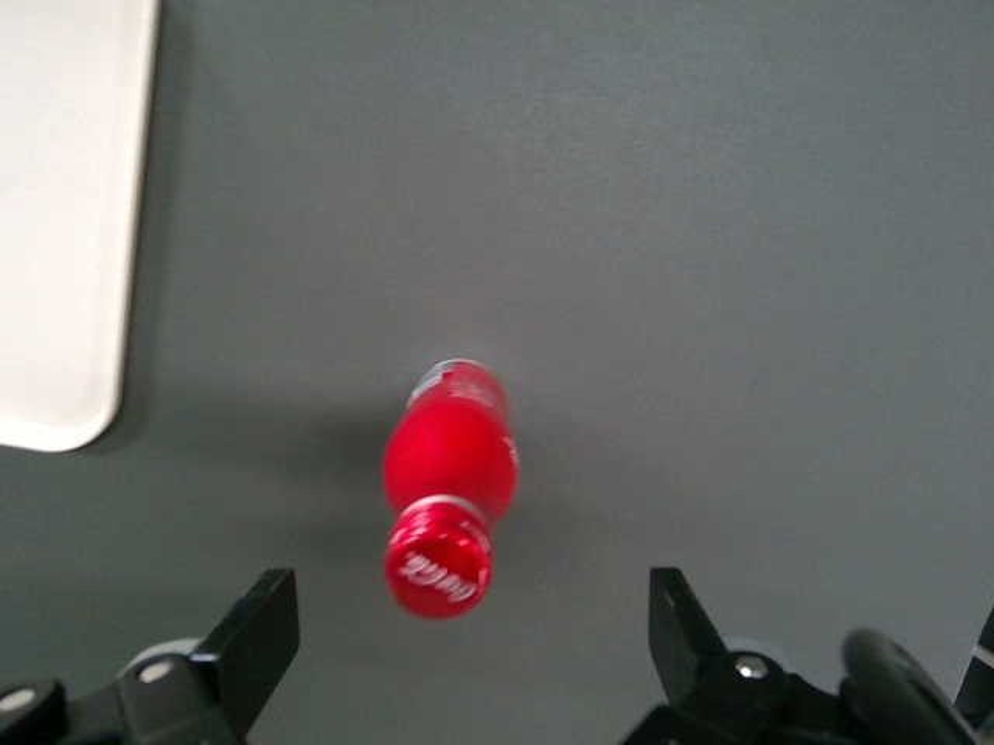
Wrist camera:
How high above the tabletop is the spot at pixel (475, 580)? 18.2 cm
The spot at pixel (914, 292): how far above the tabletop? 0.0 cm
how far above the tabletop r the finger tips 18.0 cm
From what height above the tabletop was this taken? 32.3 cm
